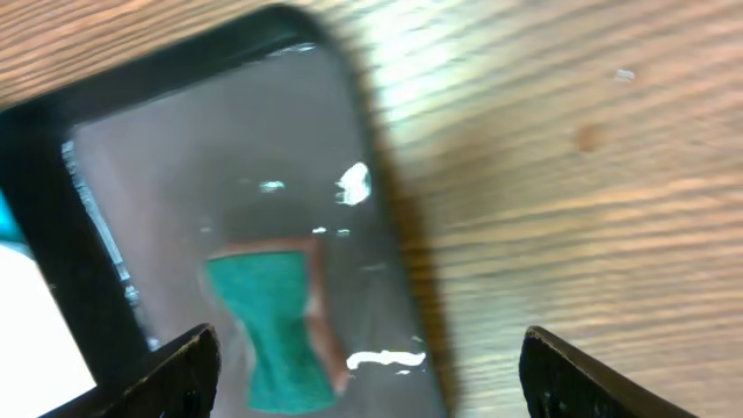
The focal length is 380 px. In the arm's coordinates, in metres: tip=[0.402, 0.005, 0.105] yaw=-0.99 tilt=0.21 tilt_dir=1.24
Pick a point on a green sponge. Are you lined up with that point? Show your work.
Green sponge: pixel (259, 279)
Where the gripper would land: (396, 221)
Gap right in the image: about -0.066 m
Gap up in the image: about -0.025 m
Image right, in the arm's axes = (cos(yaw), sin(yaw)) = (cos(-0.99), sin(-0.99)) = (0.549, -0.836)
Image up, in the arm's axes = (-sin(yaw), cos(yaw)) = (0.836, 0.549)
Move = gap right * image right + gap up * image up = -0.066 * (0.549, -0.836) + (-0.025) * (0.836, 0.549) = (-0.057, 0.041) m
Target = tip + move = (0.402, 0.005) + (-0.057, 0.041) = (0.345, 0.046) m
Length of the move = sqrt((-0.057)^2 + 0.041^2) = 0.070 m
Lined up (within 0.02 m)? 0.070 >= 0.02, so no
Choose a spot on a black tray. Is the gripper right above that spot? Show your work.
Black tray: pixel (50, 196)
Where the gripper would land: (396, 221)
Gap right in the image: about -0.190 m
Gap up in the image: about 0.011 m
Image right, in the arm's axes = (cos(yaw), sin(yaw)) = (cos(-0.99), sin(-0.99)) = (0.549, -0.836)
Image up, in the arm's axes = (-sin(yaw), cos(yaw)) = (0.836, 0.549)
Move = gap right * image right + gap up * image up = -0.190 * (0.549, -0.836) + 0.011 * (0.836, 0.549) = (-0.095, 0.165) m
Target = tip + move = (0.402, 0.005) + (-0.095, 0.165) = (0.307, 0.170) m
Length of the move = sqrt((-0.095)^2 + 0.165^2) = 0.190 m
Lined up (within 0.02 m)? 0.190 >= 0.02, so no
